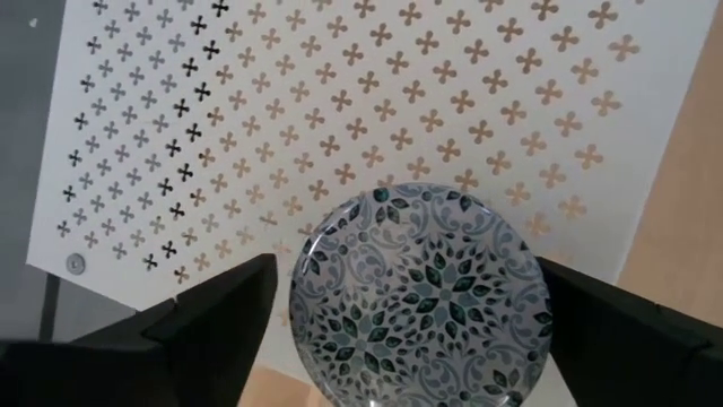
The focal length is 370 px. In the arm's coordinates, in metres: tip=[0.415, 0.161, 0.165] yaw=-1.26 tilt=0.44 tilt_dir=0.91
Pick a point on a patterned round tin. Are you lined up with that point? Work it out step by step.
Patterned round tin: pixel (420, 296)
Spot straight below the gripper: (398, 271)
Offset right in the image: about 0.010 m
Offset up in the image: about -0.001 m
Image right, in the arm's axes = (cos(yaw), sin(yaw)) = (cos(-1.26), sin(-1.26)) = (0.306, -0.952)
Image up, in the arm's axes = (-sin(yaw), cos(yaw)) = (0.952, 0.306)
Move = offset right * image right + offset up * image up = 0.010 * (0.306, -0.952) + (-0.001) * (0.952, 0.306) = (0.002, -0.010) m
Goal = tip + move = (0.415, 0.161) + (0.002, -0.010) = (0.417, 0.151) m
Distance to move = sqrt(0.002^2 + (-0.010)^2) = 0.010 m
Lined up (within 0.02 m)? 0.010 < 0.02, so yes
